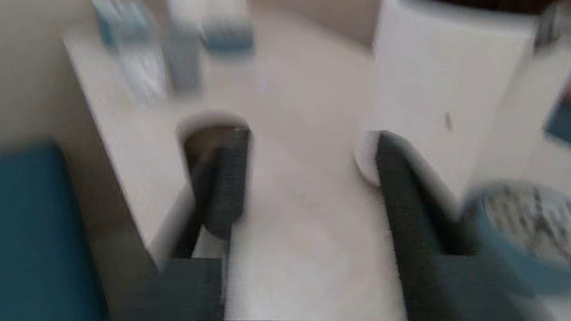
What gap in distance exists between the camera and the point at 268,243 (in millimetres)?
436

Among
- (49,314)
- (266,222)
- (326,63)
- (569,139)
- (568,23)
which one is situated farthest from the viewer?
(569,139)

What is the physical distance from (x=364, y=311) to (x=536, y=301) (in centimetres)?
17.8

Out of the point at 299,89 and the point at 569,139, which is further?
the point at 569,139

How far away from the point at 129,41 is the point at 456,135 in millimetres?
537

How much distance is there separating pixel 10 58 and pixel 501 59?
111.2 cm

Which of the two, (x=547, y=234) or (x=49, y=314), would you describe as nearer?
(x=547, y=234)

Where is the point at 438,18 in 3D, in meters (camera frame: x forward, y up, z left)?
(0.370, 0.137, -0.148)

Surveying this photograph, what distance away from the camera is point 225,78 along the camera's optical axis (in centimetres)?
80.2

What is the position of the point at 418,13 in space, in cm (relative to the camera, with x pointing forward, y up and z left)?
(38.7, 15.0, -13.5)

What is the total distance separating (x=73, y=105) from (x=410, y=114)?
103.7 centimetres

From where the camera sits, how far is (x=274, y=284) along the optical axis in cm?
39.1

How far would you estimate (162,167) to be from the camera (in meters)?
0.543

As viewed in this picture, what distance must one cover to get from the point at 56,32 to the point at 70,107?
22.2 cm

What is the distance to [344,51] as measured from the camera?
0.959 m

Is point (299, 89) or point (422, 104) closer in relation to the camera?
point (422, 104)

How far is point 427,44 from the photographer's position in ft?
1.266

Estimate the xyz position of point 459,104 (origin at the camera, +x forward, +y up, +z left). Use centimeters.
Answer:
(39.1, 5.7, -17.7)

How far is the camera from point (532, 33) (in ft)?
1.135

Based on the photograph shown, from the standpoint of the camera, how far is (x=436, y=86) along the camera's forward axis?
15.56 inches

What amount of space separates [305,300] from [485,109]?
26.3cm

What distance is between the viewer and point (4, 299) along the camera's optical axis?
2.217 feet

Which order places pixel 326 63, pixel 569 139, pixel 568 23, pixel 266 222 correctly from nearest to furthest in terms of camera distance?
pixel 568 23 → pixel 266 222 → pixel 326 63 → pixel 569 139
